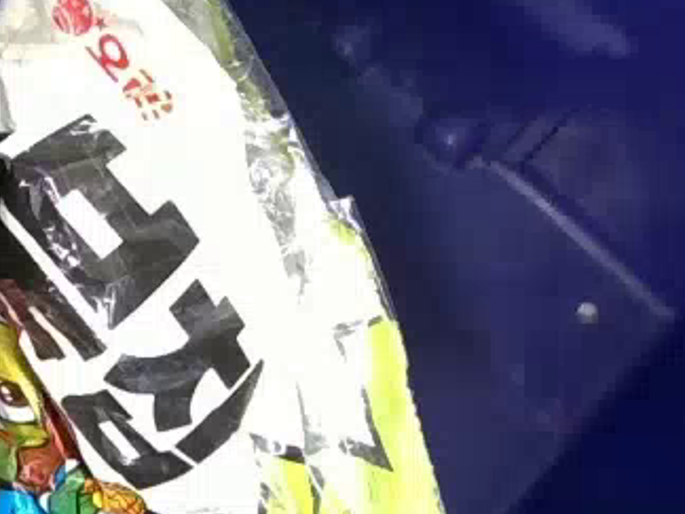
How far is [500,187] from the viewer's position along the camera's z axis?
28.6cm

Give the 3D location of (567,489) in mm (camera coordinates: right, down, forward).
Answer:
(67, 70, 259)

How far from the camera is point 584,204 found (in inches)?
10.94

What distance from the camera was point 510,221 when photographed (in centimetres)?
28.5

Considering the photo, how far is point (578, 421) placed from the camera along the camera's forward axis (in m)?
0.28

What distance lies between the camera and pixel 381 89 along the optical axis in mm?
287

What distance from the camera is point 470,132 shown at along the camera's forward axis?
283 mm

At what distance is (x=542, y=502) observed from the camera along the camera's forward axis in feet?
0.86

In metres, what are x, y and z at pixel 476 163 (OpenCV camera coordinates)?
(0.045, -0.032, 0.287)

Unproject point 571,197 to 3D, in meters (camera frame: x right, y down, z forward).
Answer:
(0.074, -0.020, 0.279)

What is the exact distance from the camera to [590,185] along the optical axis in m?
0.27

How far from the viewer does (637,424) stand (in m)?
0.26
